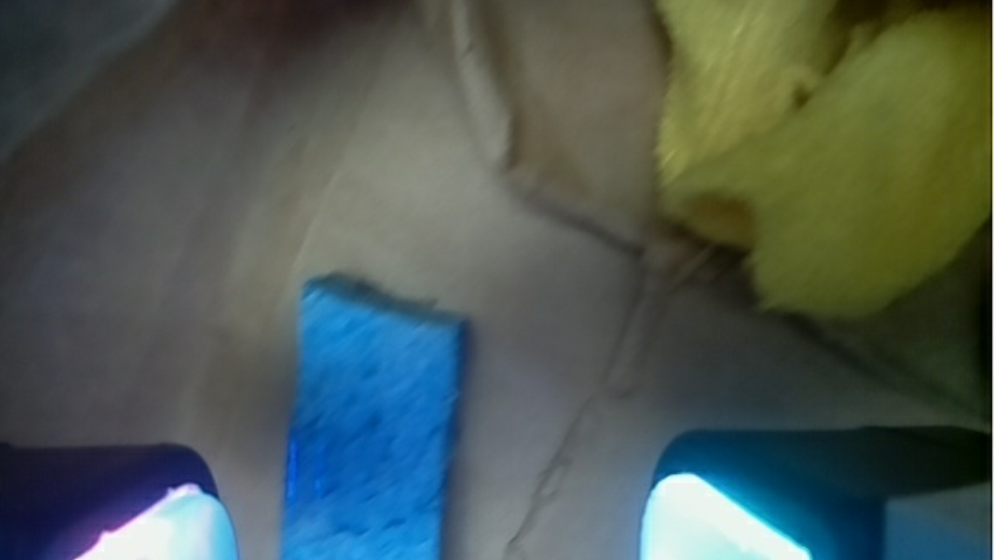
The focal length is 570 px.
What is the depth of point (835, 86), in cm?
6.9
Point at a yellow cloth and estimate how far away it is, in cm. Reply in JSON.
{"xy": [823, 124], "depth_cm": 6.7}
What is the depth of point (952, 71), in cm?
6.4
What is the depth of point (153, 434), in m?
0.114
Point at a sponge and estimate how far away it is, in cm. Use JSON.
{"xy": [363, 483], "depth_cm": 8.9}
